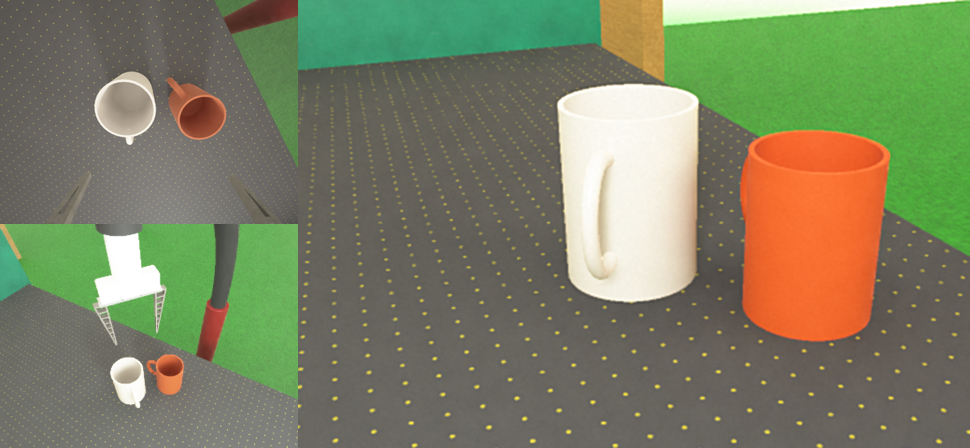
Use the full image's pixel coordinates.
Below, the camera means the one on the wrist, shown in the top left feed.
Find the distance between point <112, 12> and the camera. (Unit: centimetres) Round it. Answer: Depth: 26 cm.
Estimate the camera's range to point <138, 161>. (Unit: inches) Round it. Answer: Somewhere near 15 in.
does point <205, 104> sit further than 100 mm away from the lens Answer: yes
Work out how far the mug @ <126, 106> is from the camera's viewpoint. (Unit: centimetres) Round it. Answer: 32 cm, roughly.
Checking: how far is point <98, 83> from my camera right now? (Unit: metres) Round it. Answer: I'd estimate 0.31 m.
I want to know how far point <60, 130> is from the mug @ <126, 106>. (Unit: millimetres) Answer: Around 167 mm, point to point.
